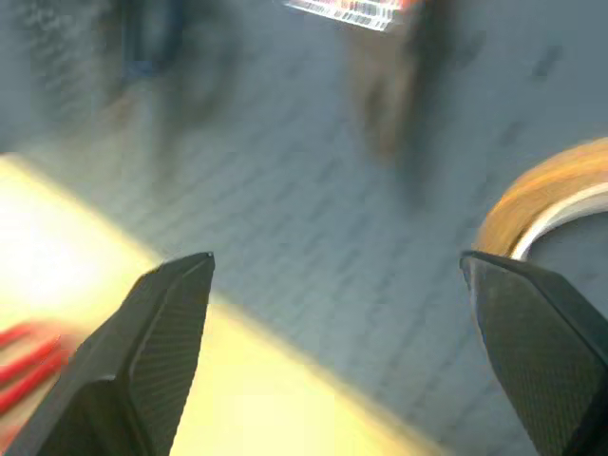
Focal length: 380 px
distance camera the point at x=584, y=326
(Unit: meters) around 0.064 meters
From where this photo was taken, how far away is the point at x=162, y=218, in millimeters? around 317 millimeters
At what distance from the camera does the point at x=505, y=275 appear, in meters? around 0.084 meters
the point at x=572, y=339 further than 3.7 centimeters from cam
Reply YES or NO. YES
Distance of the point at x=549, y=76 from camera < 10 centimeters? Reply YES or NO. NO
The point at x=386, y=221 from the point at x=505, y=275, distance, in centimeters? around 10.7 centimeters
